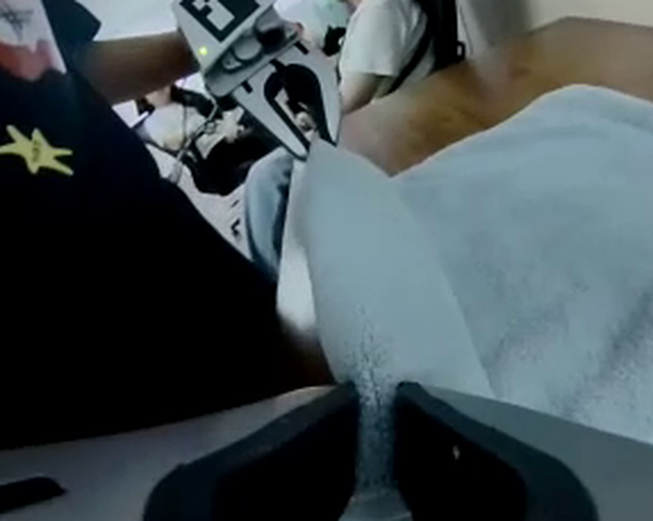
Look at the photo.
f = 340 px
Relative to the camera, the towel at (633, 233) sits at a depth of 15.6 centimeters.
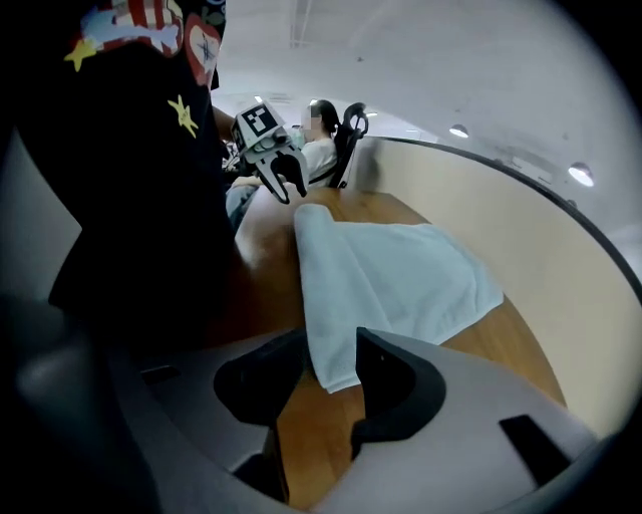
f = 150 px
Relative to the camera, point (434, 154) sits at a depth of 41.7 centimeters.
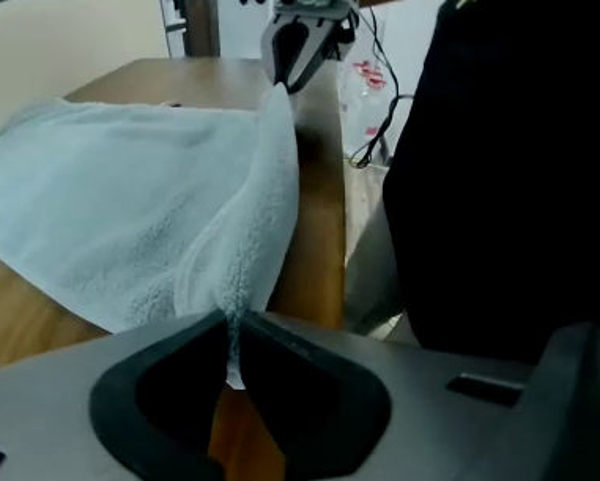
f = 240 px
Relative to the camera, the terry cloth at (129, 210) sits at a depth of 16.8 centimeters.
